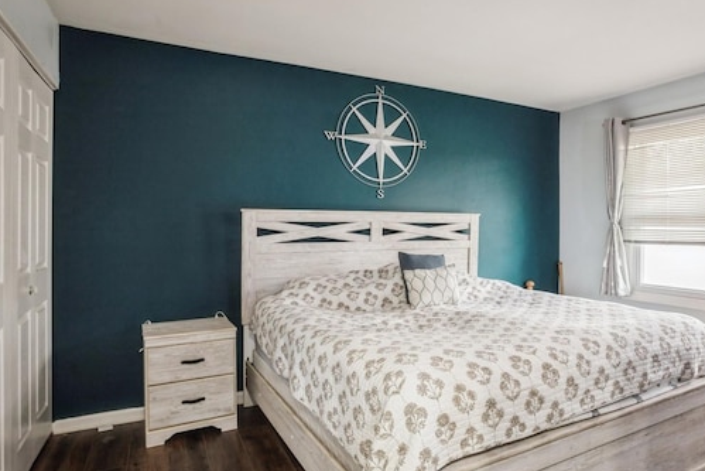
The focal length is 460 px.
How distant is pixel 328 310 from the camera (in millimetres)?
2834

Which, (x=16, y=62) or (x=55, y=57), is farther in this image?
(x=55, y=57)

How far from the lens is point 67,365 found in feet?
9.53

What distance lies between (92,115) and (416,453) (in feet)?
9.24

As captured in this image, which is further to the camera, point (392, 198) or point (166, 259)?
point (392, 198)

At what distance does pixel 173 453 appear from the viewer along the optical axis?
256 cm

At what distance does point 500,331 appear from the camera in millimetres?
2046

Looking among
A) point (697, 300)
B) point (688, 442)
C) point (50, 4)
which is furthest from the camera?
point (697, 300)

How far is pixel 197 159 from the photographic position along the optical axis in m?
3.24

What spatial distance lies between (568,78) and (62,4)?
3455 millimetres

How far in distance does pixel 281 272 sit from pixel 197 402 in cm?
102

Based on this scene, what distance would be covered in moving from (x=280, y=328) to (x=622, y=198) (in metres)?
3.27

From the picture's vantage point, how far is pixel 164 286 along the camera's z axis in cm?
314

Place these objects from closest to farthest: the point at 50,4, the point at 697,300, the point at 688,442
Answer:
the point at 688,442 → the point at 50,4 → the point at 697,300

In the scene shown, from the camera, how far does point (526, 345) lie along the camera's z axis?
175 centimetres

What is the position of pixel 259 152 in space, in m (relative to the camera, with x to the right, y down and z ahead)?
(-0.66, -0.59, 3.39)

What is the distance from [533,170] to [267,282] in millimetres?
2917

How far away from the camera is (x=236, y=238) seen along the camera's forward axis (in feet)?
10.9

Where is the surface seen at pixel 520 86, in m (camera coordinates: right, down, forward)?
(1.45, -1.27, 3.91)

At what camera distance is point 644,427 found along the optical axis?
1812 mm

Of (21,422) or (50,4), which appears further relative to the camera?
(50,4)

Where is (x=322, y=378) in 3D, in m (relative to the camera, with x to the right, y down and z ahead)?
(-0.12, 0.59, 1.87)

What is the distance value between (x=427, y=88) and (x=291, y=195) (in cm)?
156
